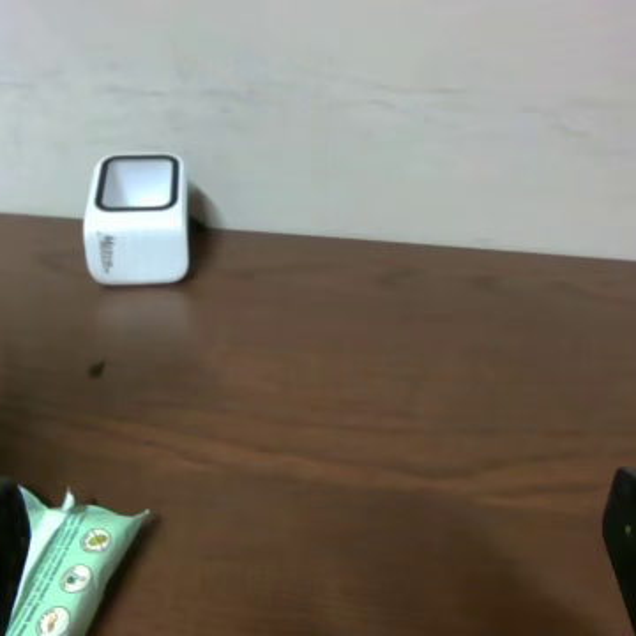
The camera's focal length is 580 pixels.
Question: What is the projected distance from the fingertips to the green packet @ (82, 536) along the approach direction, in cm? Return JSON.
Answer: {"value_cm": 11.6}

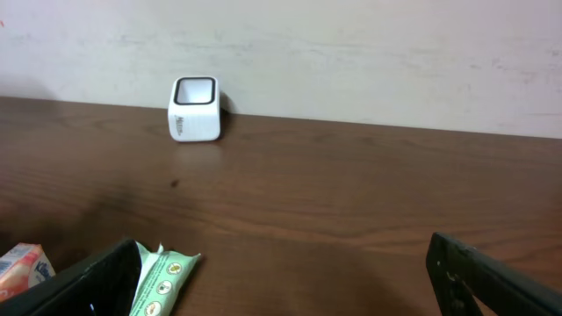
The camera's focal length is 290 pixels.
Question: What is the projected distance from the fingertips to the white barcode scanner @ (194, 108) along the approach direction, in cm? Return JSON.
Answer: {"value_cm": 40.5}

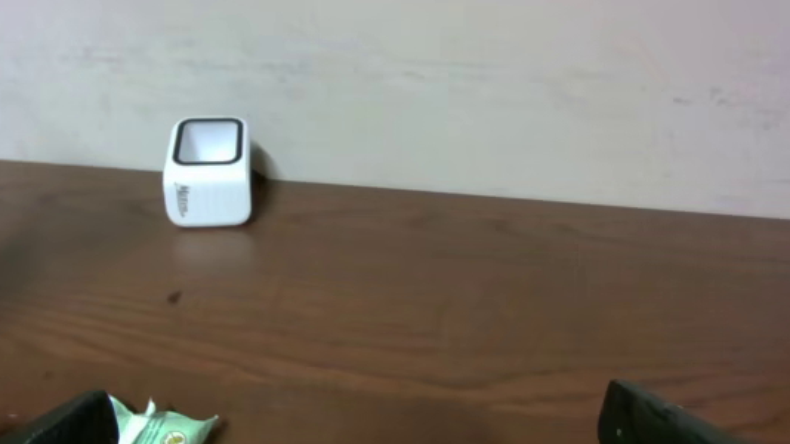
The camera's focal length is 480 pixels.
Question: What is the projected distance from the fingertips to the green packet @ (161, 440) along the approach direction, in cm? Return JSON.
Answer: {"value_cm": 11.7}

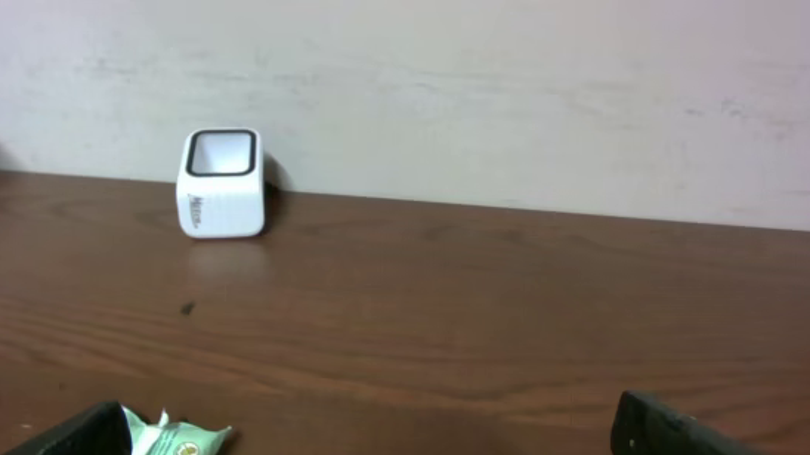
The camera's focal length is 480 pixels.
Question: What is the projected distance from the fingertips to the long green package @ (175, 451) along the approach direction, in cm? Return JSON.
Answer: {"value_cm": 11.4}

